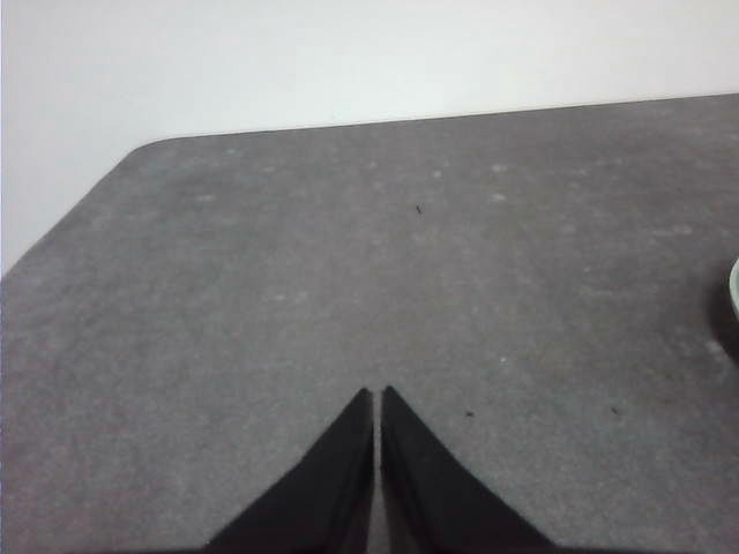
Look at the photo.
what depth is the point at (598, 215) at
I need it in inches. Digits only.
17.3
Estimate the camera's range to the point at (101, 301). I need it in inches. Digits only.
14.7
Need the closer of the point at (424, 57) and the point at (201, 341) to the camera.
point at (201, 341)
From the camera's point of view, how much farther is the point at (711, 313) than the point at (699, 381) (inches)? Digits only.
1.8
